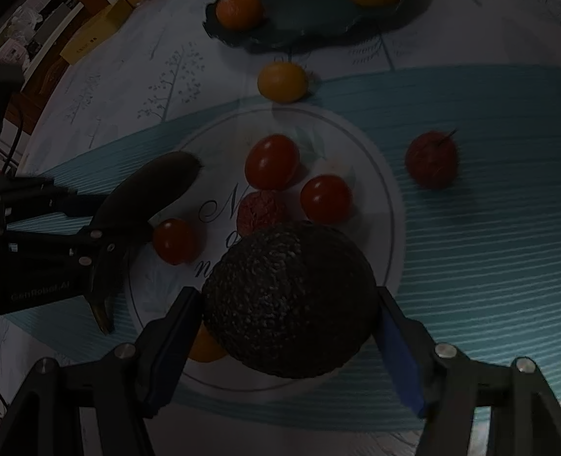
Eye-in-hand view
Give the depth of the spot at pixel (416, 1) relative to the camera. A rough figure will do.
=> ~20 centimeters.
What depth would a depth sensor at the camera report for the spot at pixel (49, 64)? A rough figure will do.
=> ~99 centimeters.
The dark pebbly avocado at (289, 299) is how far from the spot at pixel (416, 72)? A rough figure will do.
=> ~18 centimeters.
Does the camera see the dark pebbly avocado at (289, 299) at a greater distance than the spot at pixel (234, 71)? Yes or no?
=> No.
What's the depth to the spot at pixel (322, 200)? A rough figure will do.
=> ~15 centimeters.
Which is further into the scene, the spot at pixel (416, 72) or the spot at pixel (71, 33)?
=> The spot at pixel (71, 33).
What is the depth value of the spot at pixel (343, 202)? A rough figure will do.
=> ~15 centimeters.
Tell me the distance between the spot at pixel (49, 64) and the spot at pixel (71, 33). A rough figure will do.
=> ~27 centimeters.
